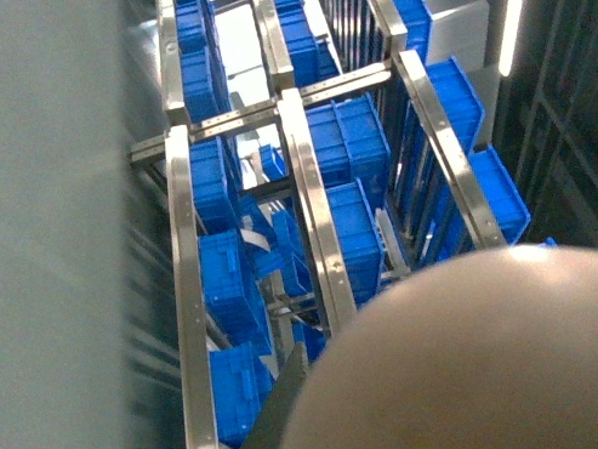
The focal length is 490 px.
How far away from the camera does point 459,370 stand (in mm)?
63

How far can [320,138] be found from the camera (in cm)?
215.6

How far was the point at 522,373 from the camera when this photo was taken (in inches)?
2.37

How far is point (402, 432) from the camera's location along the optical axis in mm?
62

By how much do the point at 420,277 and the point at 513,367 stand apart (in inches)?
0.84

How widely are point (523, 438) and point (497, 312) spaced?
1.6 centimetres

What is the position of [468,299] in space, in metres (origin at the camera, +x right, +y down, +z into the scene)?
(0.024, 0.011, 0.069)

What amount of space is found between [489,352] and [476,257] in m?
0.018

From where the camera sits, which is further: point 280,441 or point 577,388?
point 280,441

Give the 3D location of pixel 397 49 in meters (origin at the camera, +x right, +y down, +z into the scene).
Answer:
(0.468, -0.837, 2.348)

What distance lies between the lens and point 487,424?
0.059 m

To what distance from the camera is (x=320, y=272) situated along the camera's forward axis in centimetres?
175.9

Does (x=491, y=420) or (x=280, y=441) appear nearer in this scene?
(x=491, y=420)

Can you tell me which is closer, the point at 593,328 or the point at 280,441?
the point at 593,328

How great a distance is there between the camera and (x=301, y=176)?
199.3 cm

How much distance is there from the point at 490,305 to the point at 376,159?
2054mm

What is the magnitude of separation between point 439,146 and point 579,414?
2.006 meters

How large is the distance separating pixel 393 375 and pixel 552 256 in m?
0.030

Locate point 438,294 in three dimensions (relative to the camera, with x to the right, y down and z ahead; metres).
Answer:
(0.021, 0.010, 0.072)

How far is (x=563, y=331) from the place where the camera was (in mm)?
62

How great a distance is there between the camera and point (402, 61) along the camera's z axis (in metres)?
2.253
